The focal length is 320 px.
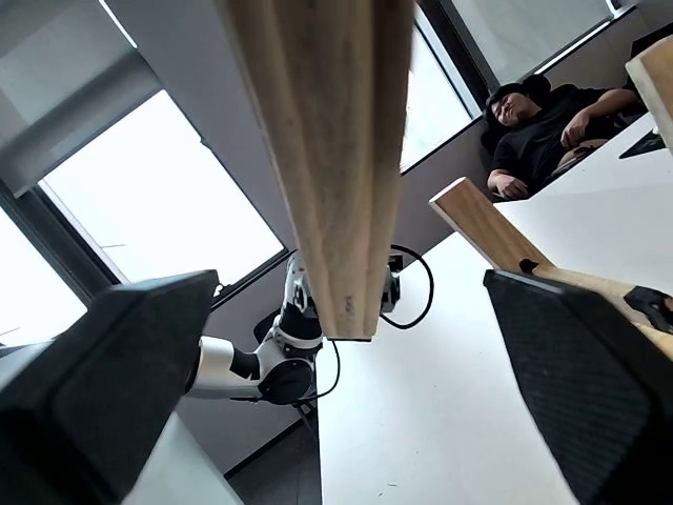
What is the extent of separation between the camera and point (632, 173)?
2.027ft

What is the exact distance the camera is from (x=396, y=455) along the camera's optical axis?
1.218 feet

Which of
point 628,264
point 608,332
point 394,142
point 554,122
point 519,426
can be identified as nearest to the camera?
point 608,332

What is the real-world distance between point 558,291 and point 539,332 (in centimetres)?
1.1

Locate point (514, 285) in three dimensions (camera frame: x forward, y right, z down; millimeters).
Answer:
(77, 41, 4)

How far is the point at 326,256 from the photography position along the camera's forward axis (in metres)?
0.116

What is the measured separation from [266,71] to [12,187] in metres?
2.567

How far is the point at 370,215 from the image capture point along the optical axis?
0.316 feet

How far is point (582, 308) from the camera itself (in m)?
0.059

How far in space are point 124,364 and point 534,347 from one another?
0.082 m

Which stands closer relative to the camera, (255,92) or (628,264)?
(255,92)

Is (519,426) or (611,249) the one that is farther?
(611,249)

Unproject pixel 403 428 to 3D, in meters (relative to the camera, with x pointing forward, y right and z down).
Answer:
(0.401, 0.077, 0.202)

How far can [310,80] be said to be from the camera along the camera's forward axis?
0.207ft

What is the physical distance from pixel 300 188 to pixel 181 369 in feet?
0.173

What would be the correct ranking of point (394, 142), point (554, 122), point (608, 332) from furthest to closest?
point (554, 122) > point (394, 142) > point (608, 332)

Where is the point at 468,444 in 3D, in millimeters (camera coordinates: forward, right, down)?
(327, 129, 181)

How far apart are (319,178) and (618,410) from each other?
76mm

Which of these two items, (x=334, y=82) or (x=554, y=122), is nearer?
(x=334, y=82)

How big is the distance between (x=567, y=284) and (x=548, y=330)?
1.0cm

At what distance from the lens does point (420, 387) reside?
0.448 metres

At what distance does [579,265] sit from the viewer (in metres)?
0.467

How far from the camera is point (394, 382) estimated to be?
493mm
